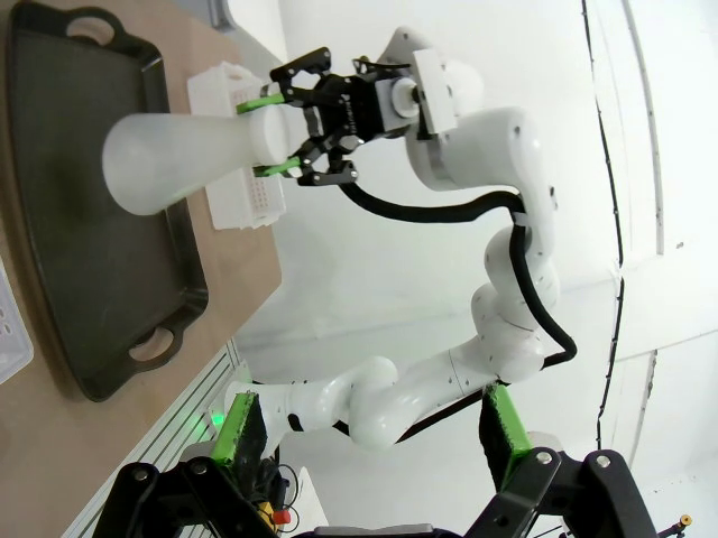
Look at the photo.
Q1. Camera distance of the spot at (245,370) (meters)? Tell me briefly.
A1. From the lens, the spot at (245,370) is about 1.012m away.

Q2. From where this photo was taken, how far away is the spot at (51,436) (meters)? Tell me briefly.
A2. In camera coordinates, the spot at (51,436) has a depth of 0.259m.

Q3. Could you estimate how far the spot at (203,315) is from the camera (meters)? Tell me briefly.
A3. The spot at (203,315) appears at a camera distance of 0.588m.

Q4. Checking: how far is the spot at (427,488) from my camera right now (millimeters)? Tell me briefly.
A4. The spot at (427,488) sits 1817mm from the camera.

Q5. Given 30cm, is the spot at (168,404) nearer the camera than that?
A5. No

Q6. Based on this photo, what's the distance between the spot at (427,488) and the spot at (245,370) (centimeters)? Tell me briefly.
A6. A string stretched from the spot at (427,488) to the spot at (245,370) would measure 131.3cm.

